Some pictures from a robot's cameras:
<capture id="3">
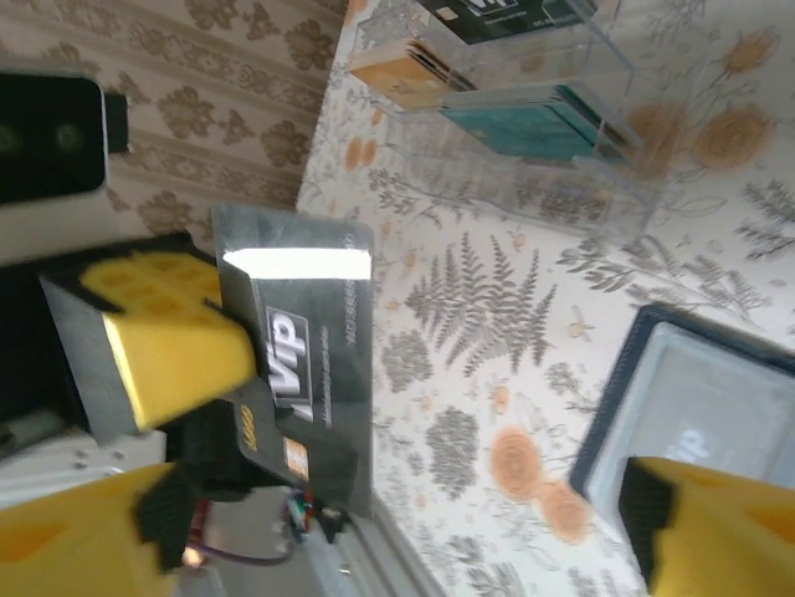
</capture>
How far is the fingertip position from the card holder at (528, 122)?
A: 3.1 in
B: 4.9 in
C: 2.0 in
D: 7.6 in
D: 7.6 in

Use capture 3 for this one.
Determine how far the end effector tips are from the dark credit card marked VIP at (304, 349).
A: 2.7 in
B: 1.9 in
B: 1.9 in

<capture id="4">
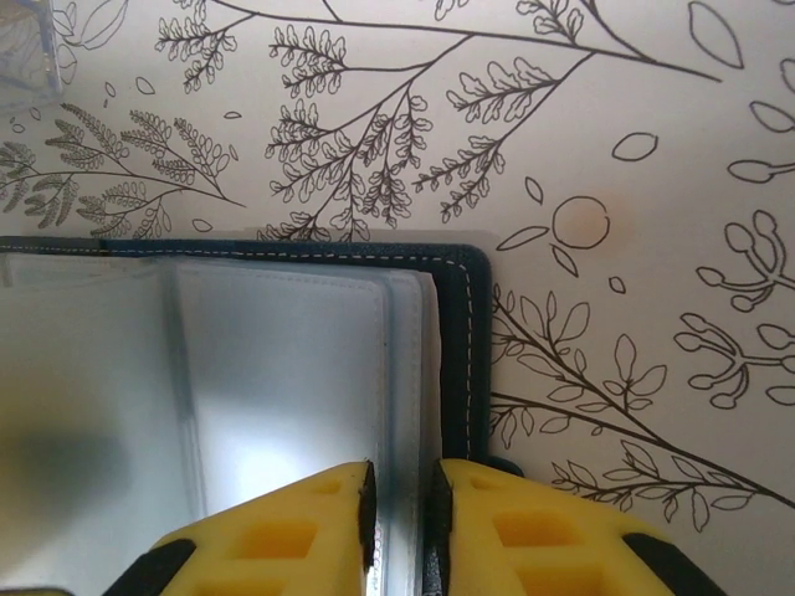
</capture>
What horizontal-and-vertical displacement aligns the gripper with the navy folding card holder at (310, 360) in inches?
Left: 0.8 in, then up: 0.7 in.

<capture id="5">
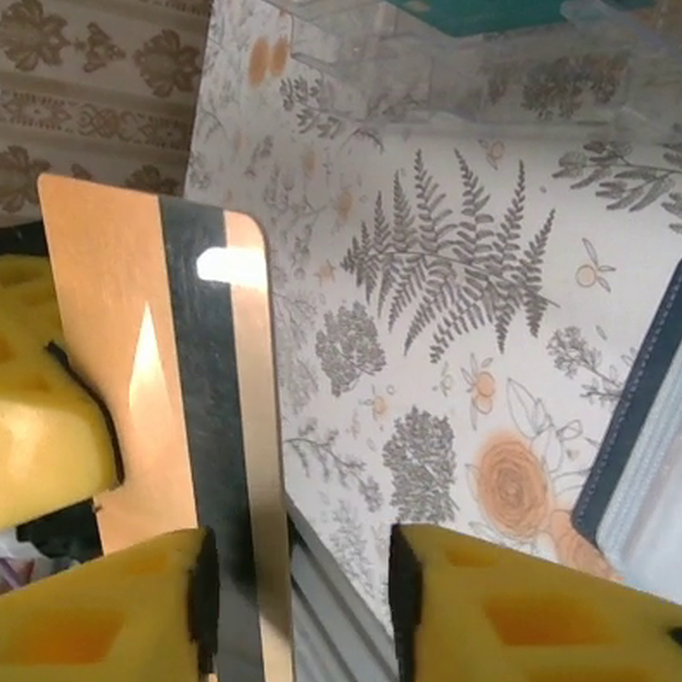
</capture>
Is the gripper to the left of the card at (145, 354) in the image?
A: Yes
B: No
B: No

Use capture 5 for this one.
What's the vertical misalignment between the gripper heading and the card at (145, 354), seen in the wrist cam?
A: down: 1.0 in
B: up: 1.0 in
B: up: 1.0 in

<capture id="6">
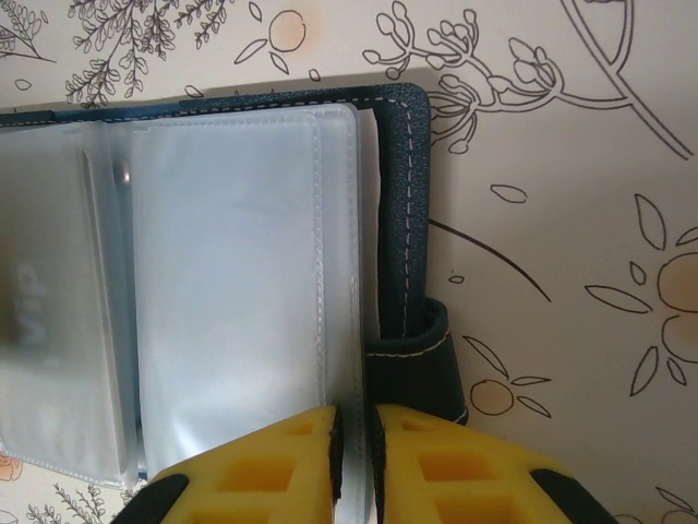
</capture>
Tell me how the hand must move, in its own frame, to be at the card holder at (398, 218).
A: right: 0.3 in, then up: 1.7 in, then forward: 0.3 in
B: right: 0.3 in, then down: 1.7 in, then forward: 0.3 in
A: right: 0.3 in, then up: 1.7 in, then forward: 0.3 in

